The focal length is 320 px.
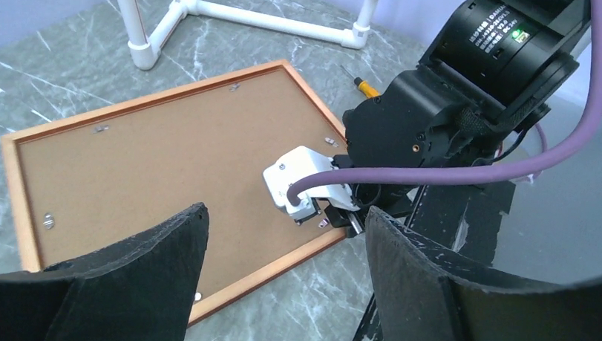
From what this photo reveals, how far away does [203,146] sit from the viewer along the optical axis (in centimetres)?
46.3

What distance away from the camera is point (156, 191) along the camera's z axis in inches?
16.24

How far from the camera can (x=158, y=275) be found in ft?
0.31

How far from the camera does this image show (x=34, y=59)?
0.53m

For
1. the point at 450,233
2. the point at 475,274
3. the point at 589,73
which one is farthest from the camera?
the point at 589,73

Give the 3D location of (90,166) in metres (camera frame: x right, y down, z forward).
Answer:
(-0.283, -0.005, 0.425)

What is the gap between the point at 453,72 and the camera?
0.23m

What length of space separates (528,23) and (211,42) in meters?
0.54

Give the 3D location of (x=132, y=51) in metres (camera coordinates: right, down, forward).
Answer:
(-0.268, -0.189, 0.506)

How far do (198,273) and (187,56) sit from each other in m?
0.54

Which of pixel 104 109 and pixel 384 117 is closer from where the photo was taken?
pixel 384 117

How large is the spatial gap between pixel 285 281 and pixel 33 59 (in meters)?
0.55

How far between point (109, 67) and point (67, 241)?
1.028ft

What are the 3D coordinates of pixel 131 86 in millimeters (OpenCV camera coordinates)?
(-276, -137, 519)

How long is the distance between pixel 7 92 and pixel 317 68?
0.50m

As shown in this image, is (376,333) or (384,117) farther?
(376,333)

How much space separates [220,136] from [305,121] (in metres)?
0.14

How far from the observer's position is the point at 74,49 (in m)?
0.55

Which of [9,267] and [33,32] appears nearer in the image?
[9,267]

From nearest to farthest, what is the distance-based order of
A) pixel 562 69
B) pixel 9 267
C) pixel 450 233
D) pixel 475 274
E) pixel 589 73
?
pixel 475 274 < pixel 562 69 < pixel 9 267 < pixel 450 233 < pixel 589 73

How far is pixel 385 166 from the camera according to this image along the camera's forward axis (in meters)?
0.21

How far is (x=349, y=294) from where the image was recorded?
376 millimetres

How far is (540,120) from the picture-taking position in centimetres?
60.9
